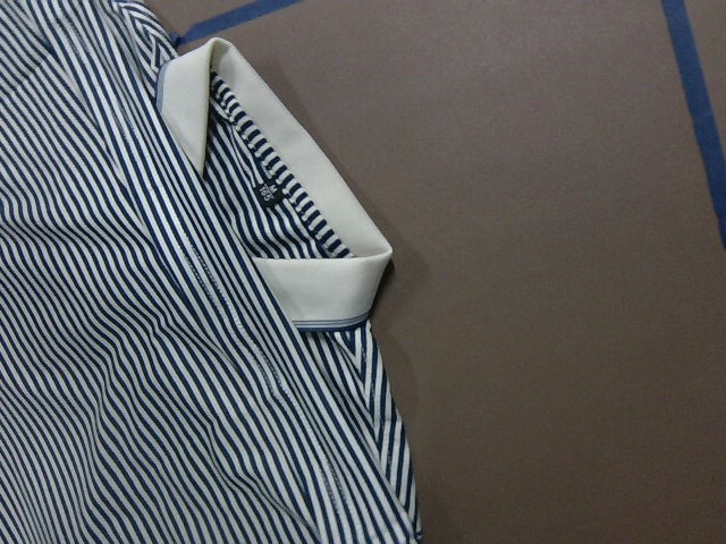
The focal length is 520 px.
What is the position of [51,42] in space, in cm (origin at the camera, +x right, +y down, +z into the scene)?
(-19.6, -14.3, 32.7)

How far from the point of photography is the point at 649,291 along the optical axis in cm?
25.8

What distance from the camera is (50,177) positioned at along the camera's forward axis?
32.5 cm

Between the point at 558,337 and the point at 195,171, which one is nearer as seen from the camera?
the point at 558,337

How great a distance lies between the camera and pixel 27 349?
1.089 ft

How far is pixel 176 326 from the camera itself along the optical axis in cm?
30.4

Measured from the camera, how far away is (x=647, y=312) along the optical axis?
0.846 feet

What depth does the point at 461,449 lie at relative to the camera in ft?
0.910

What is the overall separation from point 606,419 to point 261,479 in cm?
18.4

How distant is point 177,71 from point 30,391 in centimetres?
22.1

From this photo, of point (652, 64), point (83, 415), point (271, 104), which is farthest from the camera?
point (83, 415)

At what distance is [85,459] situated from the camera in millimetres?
324

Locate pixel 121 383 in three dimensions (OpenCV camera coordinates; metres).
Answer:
(-0.145, 0.068, 0.314)

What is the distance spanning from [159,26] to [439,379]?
26.1 centimetres

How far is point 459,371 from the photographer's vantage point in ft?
0.911

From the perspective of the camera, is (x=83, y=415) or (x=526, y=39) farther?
(x=83, y=415)

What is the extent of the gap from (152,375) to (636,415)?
0.262m

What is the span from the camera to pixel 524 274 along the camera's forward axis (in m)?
0.271

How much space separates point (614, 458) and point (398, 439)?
0.108 metres

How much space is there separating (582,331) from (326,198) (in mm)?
151

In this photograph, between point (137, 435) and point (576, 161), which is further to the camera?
point (137, 435)

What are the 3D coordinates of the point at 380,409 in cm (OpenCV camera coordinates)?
(0.9, 7.5, 28.3)

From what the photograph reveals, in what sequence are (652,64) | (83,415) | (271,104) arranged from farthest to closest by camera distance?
(83,415) > (271,104) > (652,64)
